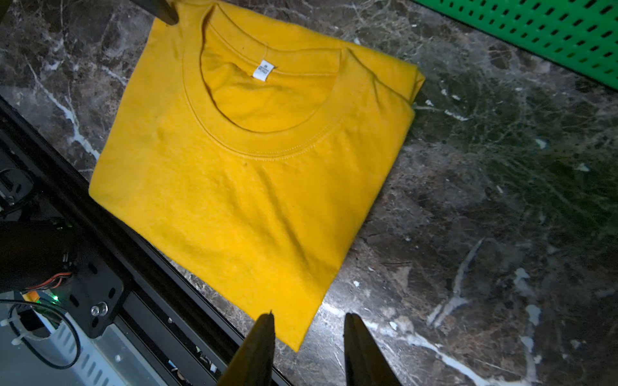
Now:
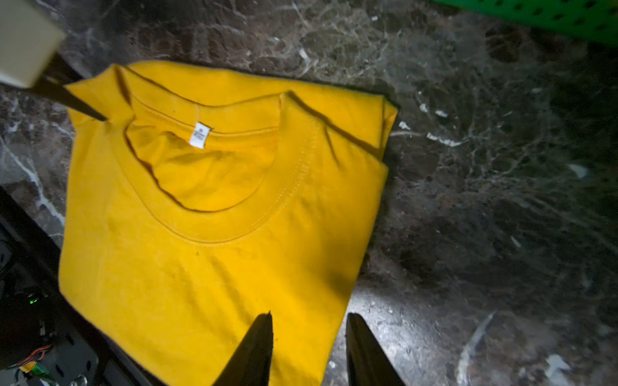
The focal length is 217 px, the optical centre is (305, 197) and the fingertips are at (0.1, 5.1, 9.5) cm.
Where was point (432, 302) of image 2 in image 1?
[439, 232]
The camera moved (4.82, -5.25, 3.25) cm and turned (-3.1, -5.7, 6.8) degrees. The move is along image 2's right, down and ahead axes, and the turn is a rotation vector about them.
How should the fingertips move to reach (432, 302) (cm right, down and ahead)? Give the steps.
Same point in image 1: (439, 232)
Lens distortion: small
Corrected for the turn = (439, 232) rotated by (3.1, 5.7, -6.8) degrees = (473, 204)
Disparity in y = 204 - 302 = -98 px
Pixels from centre = 204 - 197 = 7 px
Depth = (focal length × move down - pixels from centre × move ahead) / disparity = (217 × (-5.25) - 7 × 3.25) / (-98) = (-1139.25 - 22.75) / (-98) = -1162 / (-98) = 11.9 cm
Right of the camera ≈ 7.0 cm
Down from the camera ≈ 5.4 cm
Offset = (right, down, depth) - fingertips = (7.0, 5.4, 11.9) - (0.1, 5.1, 9.5) = (6.9, 0.3, 2.4) cm
Is that point where the fingertips would close? no
